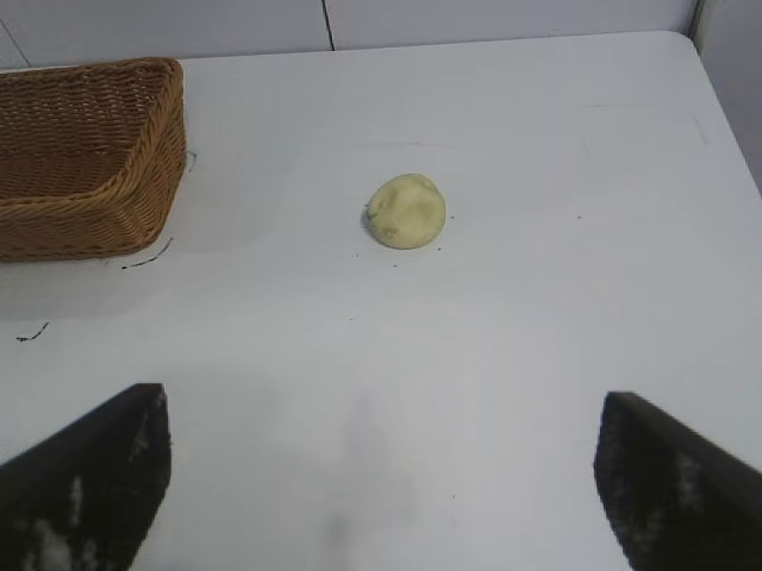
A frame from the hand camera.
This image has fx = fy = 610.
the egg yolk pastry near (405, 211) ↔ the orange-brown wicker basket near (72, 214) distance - 24.5 cm
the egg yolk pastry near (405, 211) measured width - 6.7 cm
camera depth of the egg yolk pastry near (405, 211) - 48.0 cm
